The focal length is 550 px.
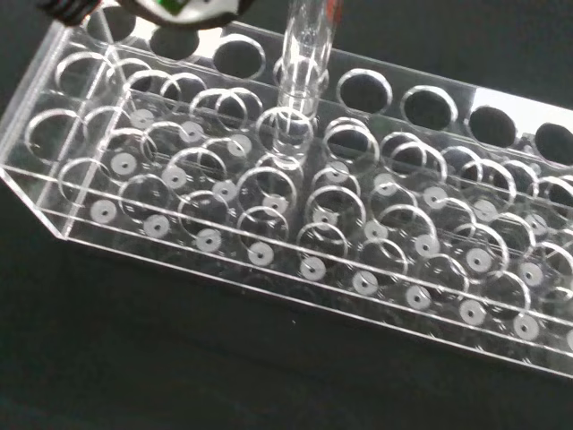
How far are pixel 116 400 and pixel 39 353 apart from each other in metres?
0.04

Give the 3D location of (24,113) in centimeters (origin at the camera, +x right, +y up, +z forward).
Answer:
(-8.8, 3.4, 18.3)

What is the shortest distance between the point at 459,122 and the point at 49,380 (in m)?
0.19

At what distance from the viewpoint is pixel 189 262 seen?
24.1 cm

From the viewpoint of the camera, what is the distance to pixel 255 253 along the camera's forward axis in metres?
0.24

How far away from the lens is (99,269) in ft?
0.78

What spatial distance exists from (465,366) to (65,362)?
6.53 inches

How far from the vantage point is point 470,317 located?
0.785ft

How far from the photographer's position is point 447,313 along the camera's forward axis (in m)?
0.24

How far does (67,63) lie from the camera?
19.6cm

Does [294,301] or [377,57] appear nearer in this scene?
[294,301]

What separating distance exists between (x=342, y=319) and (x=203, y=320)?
60 millimetres

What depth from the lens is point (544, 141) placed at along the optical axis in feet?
0.93

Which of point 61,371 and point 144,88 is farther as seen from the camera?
point 144,88

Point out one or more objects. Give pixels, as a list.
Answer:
- clear plastic rack [81,225]
- clear test tube [300,81]

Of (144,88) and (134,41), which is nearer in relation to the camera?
(134,41)

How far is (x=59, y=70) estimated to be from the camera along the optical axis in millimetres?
194

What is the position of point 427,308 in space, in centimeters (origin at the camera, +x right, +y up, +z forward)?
(6.0, -4.1, 24.0)
